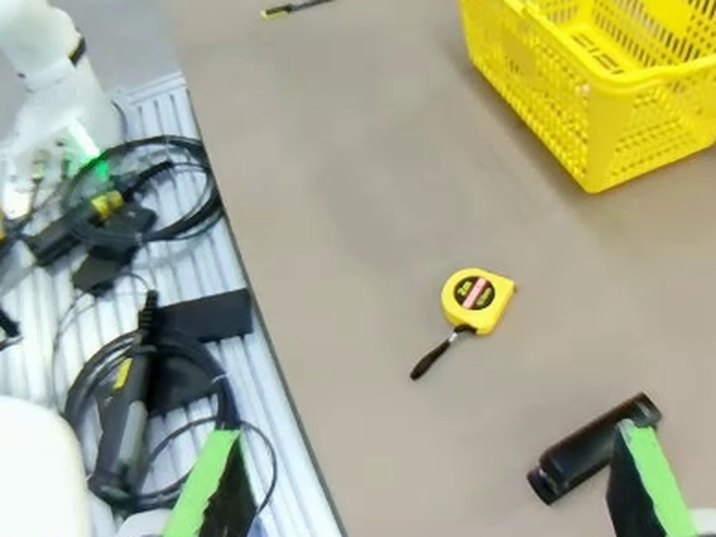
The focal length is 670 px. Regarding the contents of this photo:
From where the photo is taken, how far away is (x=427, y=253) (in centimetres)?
66.7

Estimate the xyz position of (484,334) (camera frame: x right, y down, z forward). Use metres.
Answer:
(0.115, 0.062, 0.605)

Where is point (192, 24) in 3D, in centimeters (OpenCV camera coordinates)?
(-26.5, -37.7, 98.0)

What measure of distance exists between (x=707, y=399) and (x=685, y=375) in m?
0.031

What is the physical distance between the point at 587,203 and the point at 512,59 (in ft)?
0.589

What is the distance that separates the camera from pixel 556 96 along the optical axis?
62.9 cm

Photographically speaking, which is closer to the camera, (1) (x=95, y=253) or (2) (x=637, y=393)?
(2) (x=637, y=393)

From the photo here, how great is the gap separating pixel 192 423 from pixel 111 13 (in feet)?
8.514

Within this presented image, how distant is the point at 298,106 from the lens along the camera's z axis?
82.6 cm

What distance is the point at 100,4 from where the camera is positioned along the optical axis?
2.841m

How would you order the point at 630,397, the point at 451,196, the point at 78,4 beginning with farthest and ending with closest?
the point at 78,4 → the point at 451,196 → the point at 630,397

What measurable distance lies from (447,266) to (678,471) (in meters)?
0.295

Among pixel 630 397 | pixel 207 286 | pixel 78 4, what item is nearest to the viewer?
pixel 630 397

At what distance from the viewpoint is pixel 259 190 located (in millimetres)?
748

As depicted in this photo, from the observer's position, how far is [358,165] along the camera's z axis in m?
0.753

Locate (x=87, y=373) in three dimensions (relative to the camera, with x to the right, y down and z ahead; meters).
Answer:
(-0.338, 0.132, 0.781)

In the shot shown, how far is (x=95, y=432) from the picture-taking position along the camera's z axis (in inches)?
29.35

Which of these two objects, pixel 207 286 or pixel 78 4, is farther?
pixel 78 4

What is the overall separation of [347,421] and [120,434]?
0.930ft

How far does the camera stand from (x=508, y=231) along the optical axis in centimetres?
67.1

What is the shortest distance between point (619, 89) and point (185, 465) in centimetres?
59.1

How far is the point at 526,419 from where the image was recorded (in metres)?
0.552

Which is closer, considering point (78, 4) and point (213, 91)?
point (213, 91)
